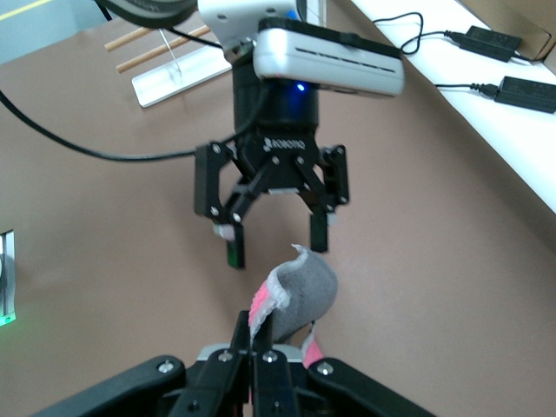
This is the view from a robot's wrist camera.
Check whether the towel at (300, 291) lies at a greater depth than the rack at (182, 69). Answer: No.
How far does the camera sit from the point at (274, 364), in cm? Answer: About 11.3cm.
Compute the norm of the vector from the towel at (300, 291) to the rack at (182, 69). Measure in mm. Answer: My estimate is 817mm.
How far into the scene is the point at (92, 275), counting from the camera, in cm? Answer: Approximately 62.4cm.
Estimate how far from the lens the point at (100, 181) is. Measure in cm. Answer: The depth is 72.4cm.
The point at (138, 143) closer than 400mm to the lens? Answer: No.
